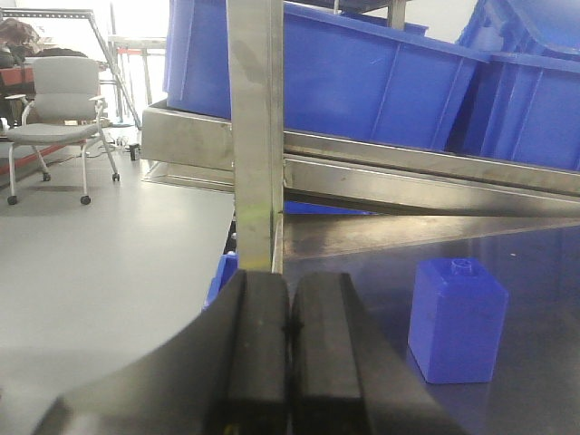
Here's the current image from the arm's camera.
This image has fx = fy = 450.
camera depth of the point at column 188, row 288 = 1.79 m
the point at column 35, row 262 depth from viewpoint = 2.01 m
nearest pick (the point at column 33, row 391, the point at column 566, row 76) = The point at column 566, row 76
measured distance the point at column 104, row 293 to the point at column 33, row 391 = 0.51 m
the point at column 129, row 259 z distance from camera = 2.02 m
estimated depth of the point at column 104, row 293 = 1.77 m
